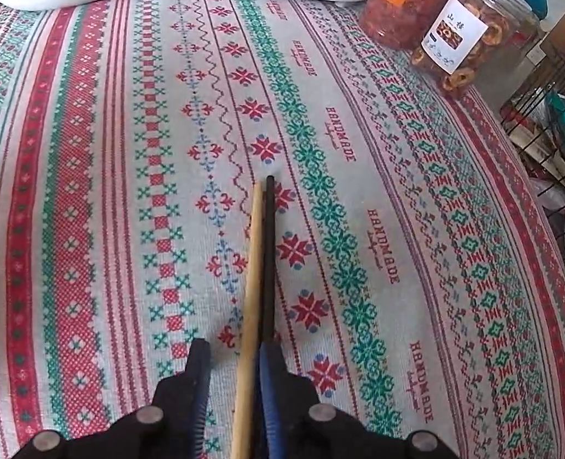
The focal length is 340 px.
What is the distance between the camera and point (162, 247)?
13.6cm

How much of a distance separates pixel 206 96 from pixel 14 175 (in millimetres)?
113

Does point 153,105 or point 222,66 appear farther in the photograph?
point 222,66

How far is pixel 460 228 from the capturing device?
0.189 meters

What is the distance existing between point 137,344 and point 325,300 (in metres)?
0.081

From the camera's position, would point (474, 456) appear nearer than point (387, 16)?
Yes

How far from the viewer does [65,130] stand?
14.6 cm

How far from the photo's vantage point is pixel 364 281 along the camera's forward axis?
0.154 meters

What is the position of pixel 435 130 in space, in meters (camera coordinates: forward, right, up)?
(0.225, 0.115, 0.075)

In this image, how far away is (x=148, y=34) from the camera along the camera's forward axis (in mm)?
192

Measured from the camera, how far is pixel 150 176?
0.148 meters

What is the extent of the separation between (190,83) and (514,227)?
0.238m

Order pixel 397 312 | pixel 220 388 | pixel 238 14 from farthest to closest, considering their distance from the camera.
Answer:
pixel 238 14, pixel 397 312, pixel 220 388

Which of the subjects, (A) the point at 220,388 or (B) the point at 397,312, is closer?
(A) the point at 220,388

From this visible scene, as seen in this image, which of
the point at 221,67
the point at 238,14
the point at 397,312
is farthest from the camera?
the point at 238,14

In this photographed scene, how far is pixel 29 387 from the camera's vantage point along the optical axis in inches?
3.71

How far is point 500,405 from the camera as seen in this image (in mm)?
145

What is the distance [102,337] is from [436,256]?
6.65 inches

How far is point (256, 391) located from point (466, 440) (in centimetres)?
11.8

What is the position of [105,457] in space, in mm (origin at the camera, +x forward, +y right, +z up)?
(53, -37, -49)

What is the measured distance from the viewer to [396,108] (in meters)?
0.221

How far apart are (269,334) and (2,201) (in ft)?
0.464

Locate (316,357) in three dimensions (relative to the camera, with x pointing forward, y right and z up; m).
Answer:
(0.133, 0.015, -0.052)
